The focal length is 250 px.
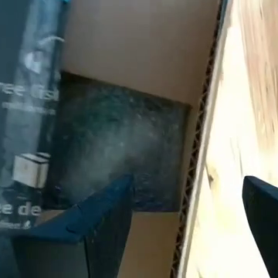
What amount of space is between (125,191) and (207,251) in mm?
265

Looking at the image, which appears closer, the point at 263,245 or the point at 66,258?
the point at 66,258

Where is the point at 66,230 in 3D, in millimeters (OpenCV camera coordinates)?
(-17, 22, 61)

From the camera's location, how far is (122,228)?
0.274 feet

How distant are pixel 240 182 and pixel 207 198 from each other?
53 millimetres

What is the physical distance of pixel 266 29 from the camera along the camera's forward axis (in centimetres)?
30.6

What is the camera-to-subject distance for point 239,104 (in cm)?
30.1

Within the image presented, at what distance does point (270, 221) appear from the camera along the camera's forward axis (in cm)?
7.7

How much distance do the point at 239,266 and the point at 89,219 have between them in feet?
1.099

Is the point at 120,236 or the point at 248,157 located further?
the point at 248,157

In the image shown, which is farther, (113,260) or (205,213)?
(205,213)

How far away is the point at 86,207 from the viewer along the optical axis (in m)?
0.073

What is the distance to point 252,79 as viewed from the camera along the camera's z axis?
11.98 inches

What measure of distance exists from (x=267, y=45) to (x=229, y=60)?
0.067m

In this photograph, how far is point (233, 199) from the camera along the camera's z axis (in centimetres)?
31.0

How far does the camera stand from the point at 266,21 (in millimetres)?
305

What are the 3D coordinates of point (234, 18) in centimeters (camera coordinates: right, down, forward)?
(11.4, -14.4, 28.8)

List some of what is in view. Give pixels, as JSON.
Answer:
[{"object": "black printed tape strip", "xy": [24, 116]}]
